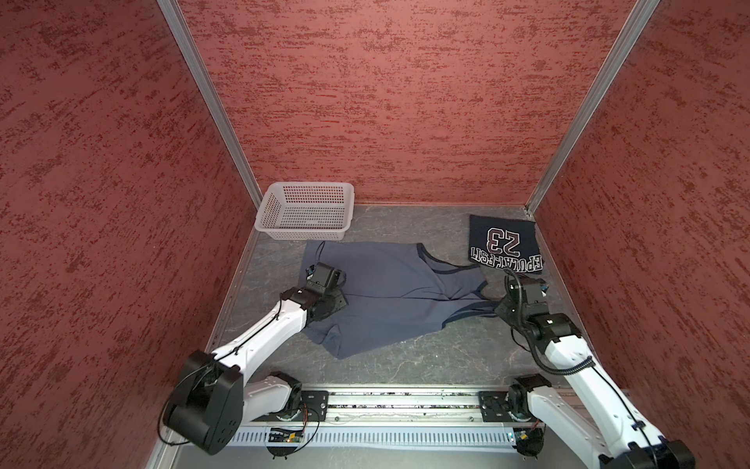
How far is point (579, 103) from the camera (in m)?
0.933
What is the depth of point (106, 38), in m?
0.576
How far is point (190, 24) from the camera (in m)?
0.762
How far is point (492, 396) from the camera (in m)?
0.766
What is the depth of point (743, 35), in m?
0.544
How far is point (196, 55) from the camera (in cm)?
80.4
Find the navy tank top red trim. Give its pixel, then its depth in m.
(512, 245), 1.083 m
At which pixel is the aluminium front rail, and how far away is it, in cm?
(347, 406), 76.5 cm
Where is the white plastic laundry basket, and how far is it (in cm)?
(314, 212), 120.5 cm
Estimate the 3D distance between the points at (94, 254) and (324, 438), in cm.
64.9
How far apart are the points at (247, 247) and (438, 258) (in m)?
0.763
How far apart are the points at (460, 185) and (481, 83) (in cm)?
41.0
